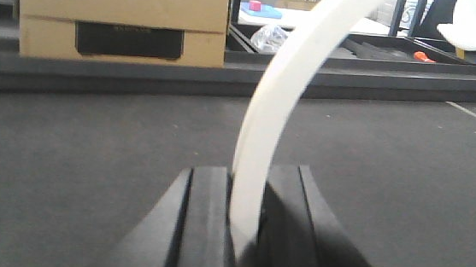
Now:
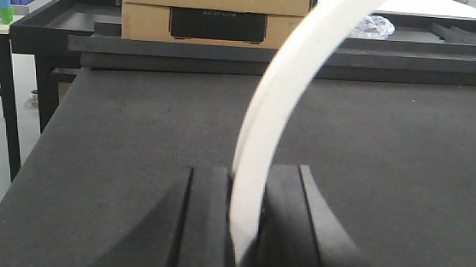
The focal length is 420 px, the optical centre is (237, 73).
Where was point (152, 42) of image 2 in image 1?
[56, 59]
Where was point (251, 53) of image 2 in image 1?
[168, 71]
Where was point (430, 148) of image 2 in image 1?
[344, 164]
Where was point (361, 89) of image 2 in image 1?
hidden
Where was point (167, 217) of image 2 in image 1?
on the gripper
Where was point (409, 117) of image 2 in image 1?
[325, 133]
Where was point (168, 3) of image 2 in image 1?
[74, 17]
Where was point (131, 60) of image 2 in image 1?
[31, 79]
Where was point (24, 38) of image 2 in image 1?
out of view
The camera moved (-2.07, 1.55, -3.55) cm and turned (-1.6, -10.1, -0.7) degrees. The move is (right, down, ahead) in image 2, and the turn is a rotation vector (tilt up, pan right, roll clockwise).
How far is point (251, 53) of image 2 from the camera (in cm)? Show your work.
In image 1: (168, 71)
Lens distortion: small
Without the rotation = (168, 71) rotated by (1.6, 10.1, 0.7) degrees = (243, 59)
Shift in x = 243 - 251 = -8 px, too small to triangulate
Estimated depth ≈ 103.0 cm
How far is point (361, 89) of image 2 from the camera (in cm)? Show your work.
In image 1: hidden, so can't triangulate
Estimated depth ≈ 105.4 cm
